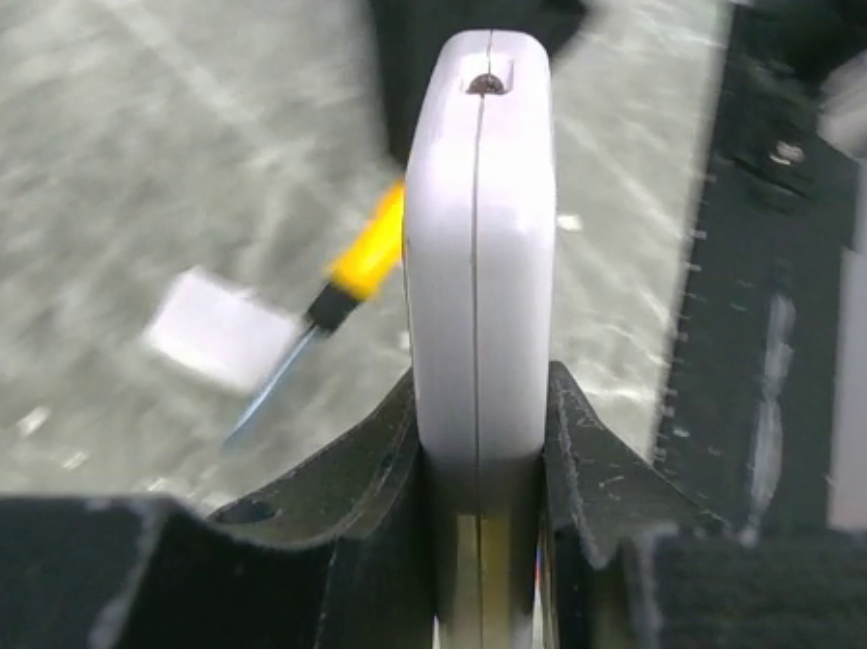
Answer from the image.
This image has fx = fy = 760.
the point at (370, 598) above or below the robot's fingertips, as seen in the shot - below
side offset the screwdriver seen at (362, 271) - left: 4.9 centimetres
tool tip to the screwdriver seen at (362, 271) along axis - 7.9 centimetres
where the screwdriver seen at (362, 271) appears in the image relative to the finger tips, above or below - above
